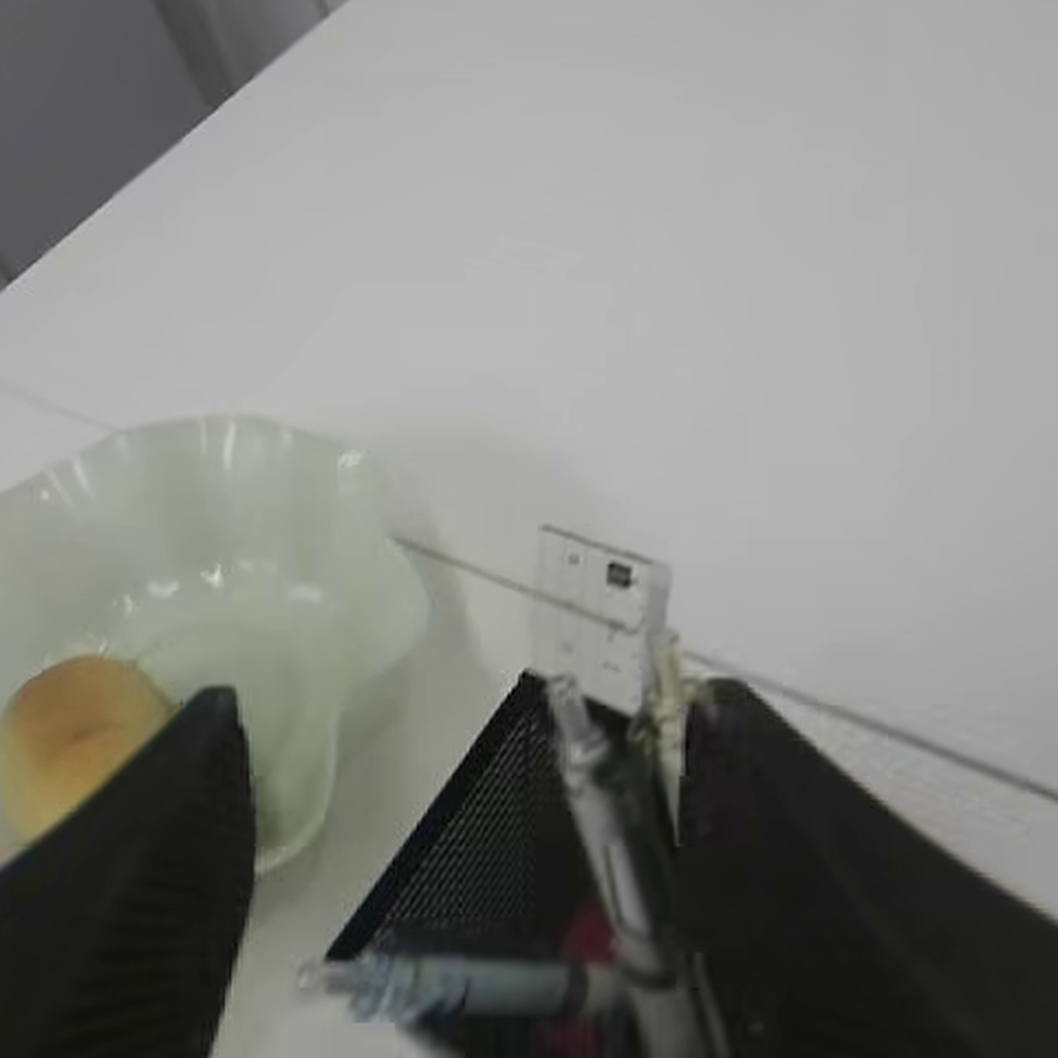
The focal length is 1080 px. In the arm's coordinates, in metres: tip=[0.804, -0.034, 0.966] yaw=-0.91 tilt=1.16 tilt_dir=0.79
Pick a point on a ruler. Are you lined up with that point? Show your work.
Ruler: at (598, 607)
Spot straight below the gripper: (634, 1013)
Error right in the picture ~ 0.008 m, after correcting for the viewing angle (in raw pixels, the point is left of the landing spot)
Error up in the picture ~ 0.061 m
Picture right, in the arm's axes = (cos(yaw), sin(yaw)) = (cos(-0.91), sin(-0.91)) = (0.614, -0.790)
Picture up, in the arm's axes = (-sin(yaw), cos(yaw)) = (0.790, 0.614)
Move = error right * picture right + error up * picture up = 0.008 * (0.614, -0.790) + 0.061 * (0.790, 0.614) = (0.053, 0.031) m
Goal = tip + move = (0.804, -0.034) + (0.053, 0.031) = (0.857, -0.003) m
Length of the move = sqrt(0.053**2 + 0.031**2) = 0.061 m
Lined up (within 0.02 m)? 0.061 >= 0.02, so no
